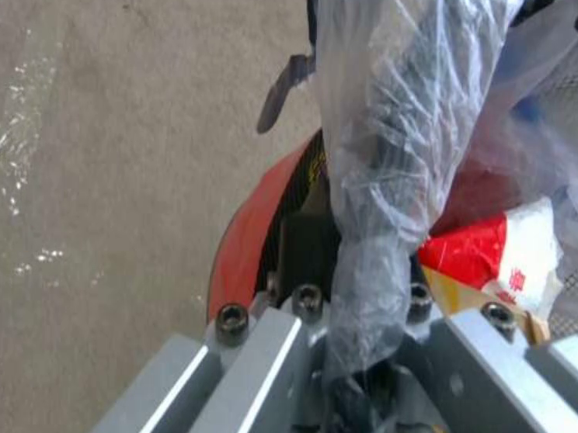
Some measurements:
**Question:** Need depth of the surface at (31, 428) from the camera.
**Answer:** 38.2 cm.

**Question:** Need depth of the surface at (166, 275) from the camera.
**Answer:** 49.7 cm.

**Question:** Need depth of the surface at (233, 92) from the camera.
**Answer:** 64.9 cm.

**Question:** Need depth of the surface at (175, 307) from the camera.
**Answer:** 48.8 cm.

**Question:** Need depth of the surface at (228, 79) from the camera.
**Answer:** 65.2 cm.

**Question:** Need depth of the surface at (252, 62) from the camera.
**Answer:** 69.4 cm.

